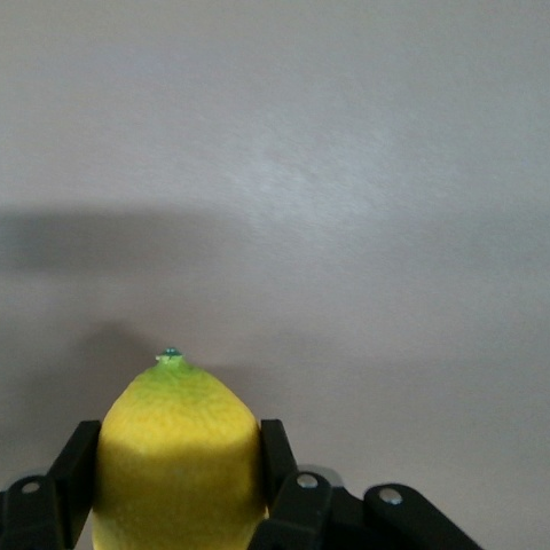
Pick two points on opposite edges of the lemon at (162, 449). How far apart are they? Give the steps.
Real size ≈ 5.3 cm
Edge pixels: (97, 449), (259, 449)
Size in pixels = 259 − 97 = 162 px
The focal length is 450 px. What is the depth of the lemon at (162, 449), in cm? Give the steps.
Depth = focal length × real size ÷ size in pixels = 450 × 5.3 ÷ 162 = 14.7 cm
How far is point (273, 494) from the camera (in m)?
0.124
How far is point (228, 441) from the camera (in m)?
0.143
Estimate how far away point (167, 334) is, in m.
0.217
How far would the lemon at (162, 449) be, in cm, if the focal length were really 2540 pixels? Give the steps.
Depth = focal length × real size ÷ size in pixels = 2540 × 5.3 ÷ 162 = 83.1 cm
